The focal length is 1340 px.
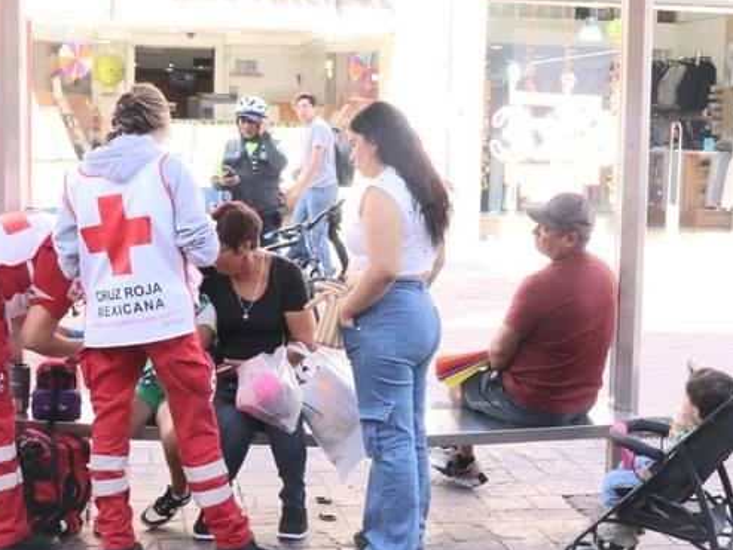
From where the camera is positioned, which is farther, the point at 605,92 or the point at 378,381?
the point at 605,92

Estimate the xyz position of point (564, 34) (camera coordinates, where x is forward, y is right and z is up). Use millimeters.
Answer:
(16611, 2439, 2963)

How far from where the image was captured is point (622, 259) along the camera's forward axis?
20.6ft

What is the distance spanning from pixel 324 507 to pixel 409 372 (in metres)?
1.29

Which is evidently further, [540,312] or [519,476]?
[519,476]

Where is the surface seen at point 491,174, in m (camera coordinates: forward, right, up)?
(16.36, 1.52, 1.22)

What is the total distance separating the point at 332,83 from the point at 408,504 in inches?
485

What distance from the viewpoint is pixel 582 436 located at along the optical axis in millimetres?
5775

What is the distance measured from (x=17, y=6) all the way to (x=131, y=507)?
221cm

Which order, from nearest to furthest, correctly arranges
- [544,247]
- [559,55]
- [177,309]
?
[177,309] → [544,247] → [559,55]

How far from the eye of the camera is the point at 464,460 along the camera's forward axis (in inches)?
253

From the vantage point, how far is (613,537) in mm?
5242

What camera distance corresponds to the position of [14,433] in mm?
5020

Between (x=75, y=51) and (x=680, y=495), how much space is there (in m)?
12.9

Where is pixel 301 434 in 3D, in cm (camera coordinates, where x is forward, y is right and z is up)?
(541, -26, -64)

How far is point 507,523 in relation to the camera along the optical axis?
5.86 metres

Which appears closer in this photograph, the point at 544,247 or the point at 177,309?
the point at 177,309

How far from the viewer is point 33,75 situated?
16215 mm

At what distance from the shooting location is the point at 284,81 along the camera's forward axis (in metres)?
17.1

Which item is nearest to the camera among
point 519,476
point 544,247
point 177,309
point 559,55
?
point 177,309

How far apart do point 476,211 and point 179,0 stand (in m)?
4.34

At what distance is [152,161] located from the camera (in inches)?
190

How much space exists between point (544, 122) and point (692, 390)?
11681 mm
